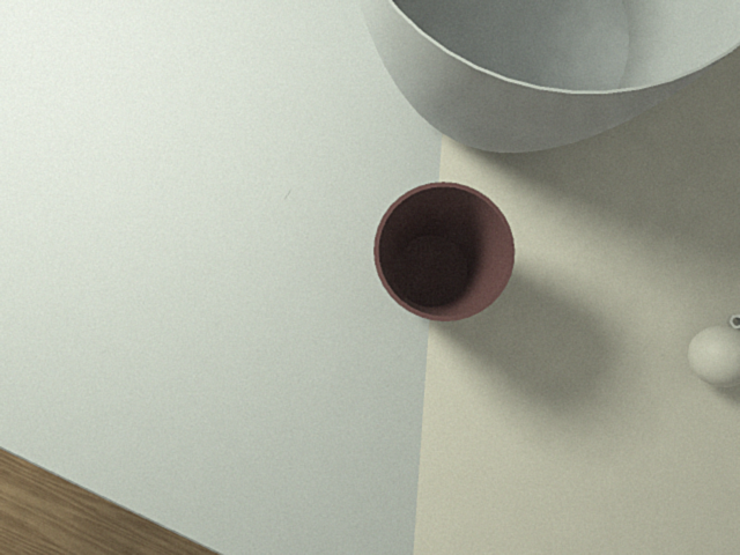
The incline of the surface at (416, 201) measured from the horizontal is 82°.
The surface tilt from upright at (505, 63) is 90°.
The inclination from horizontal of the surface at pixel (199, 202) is 0°.
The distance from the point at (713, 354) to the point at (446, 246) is 19.6 cm.
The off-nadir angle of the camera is 7°.
